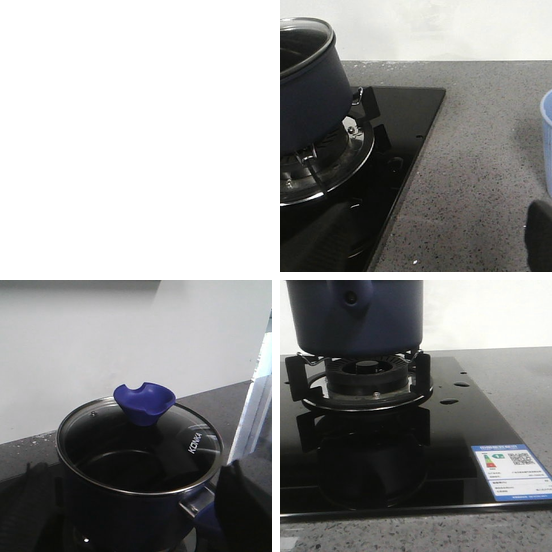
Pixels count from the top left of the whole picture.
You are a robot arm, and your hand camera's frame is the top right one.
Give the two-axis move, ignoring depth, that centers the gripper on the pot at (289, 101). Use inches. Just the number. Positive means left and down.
[5.6, 0.0]

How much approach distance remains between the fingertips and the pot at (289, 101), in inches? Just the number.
7.6

